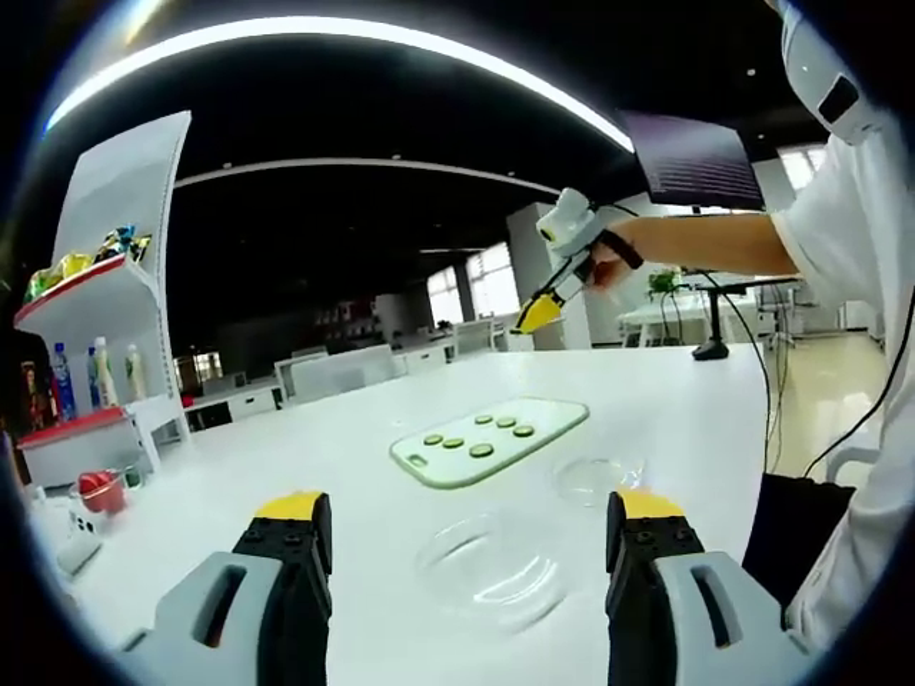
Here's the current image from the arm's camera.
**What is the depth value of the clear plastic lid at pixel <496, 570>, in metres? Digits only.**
0.173

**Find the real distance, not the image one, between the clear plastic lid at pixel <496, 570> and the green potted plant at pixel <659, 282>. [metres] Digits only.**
3.028

